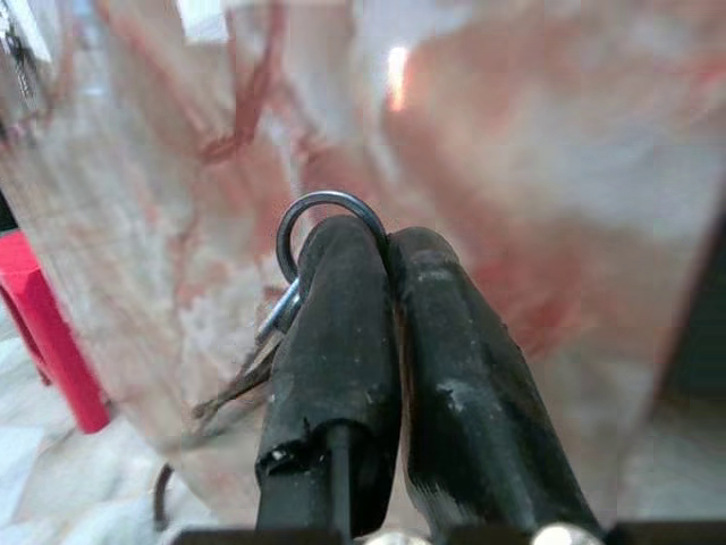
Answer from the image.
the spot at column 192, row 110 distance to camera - 9 in
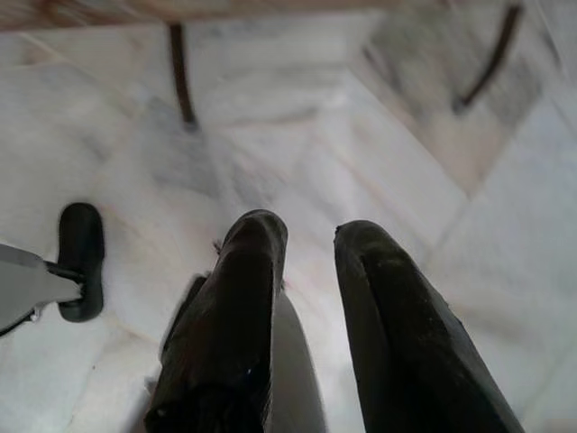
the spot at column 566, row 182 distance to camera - 25 in
